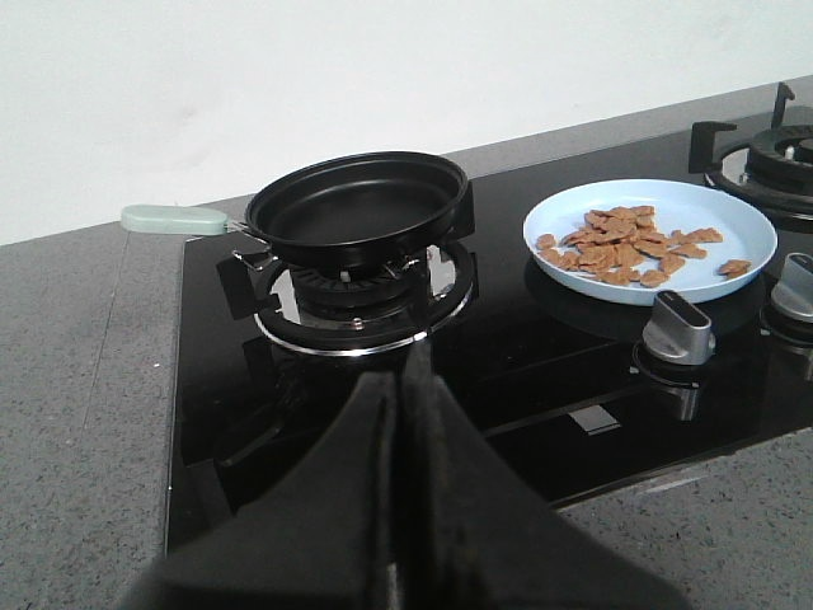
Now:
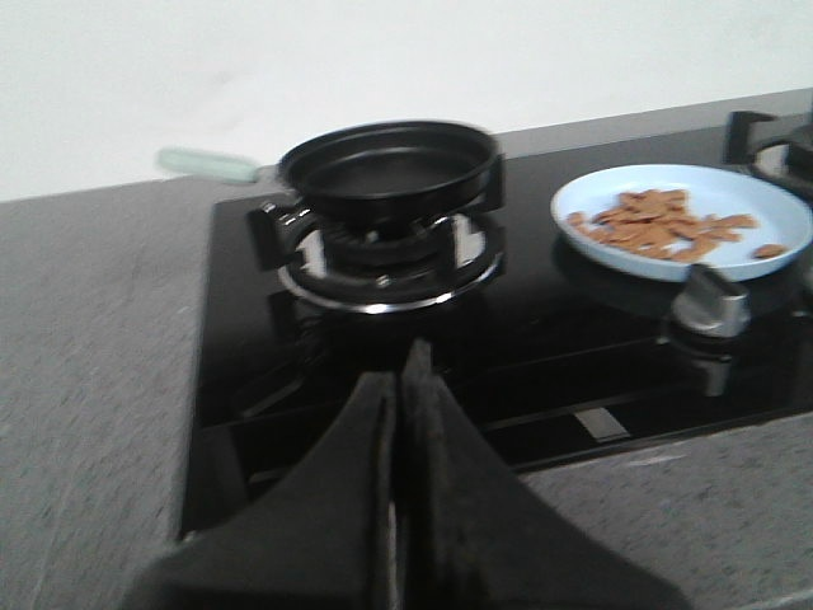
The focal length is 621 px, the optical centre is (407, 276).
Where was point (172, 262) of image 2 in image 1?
[144, 312]
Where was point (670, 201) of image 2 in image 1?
[637, 218]
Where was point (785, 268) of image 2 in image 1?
[751, 284]
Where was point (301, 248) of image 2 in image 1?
[273, 293]
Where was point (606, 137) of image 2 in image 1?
[573, 148]
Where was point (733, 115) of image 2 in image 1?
[695, 126]
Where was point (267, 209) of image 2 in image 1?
[237, 255]
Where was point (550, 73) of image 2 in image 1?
[514, 86]
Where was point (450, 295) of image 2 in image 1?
[425, 333]
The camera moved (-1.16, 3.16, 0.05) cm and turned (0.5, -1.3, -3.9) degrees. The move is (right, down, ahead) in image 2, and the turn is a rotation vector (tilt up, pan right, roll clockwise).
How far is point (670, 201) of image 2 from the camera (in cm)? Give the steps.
Same point in image 1: (637, 218)
Lens distortion: small
With the camera's turn undone = (637, 218) rotated by (-0.5, 1.3, 3.9) degrees = (656, 239)
Disparity in y = 239 - 201 = 38 px
Pixels from centre = 239 - 276 = -37 px
Depth = (focal length · move down - pixels from centre · move ahead) / disparity = (621 · 3.16 - (-37) · 0.05) / 38 = (1962.36 - (-1.85)) / 38 = 1964.21 / 38 = 51.7 cm
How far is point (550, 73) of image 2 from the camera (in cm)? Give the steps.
Same point in image 1: (514, 86)
Lens distortion: small
With the camera's turn undone = (514, 86) rotated by (-0.5, 1.3, 3.9) degrees = (541, 99)
Disparity in y = 99 - 73 = 26 px
Pixels from centre = 99 - 276 = -177 px
Depth = (focal length · move down - pixels from centre · move ahead) / disparity = (621 · 3.16 - (-177) · 0.05) / 26 = (1962.36 - (-8.85)) / 26 = 1971.21 / 26 = 75.8 cm
